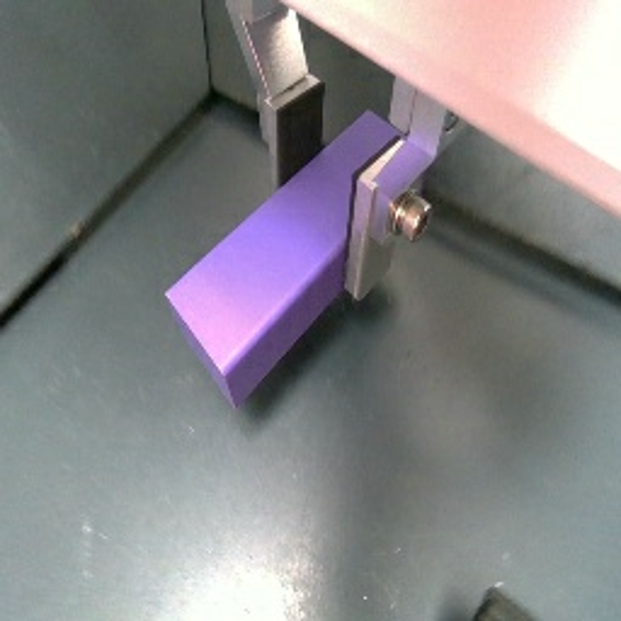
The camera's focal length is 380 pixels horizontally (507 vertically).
The surface at [200, 154] sits 224 millimeters from the camera.
Measured in 3D, the distance from the surface at [217, 71] to the surface at [321, 289] is 148 millimeters.
Out of the surface at [614, 437] and the surface at [69, 110], closest to the camera is the surface at [614, 437].
The surface at [217, 71] has a depth from the camera of 234 millimeters.
Along the camera's viewing axis, the surface at [321, 289] is 149 millimeters out.
The depth of the surface at [195, 270] is 144 millimeters.
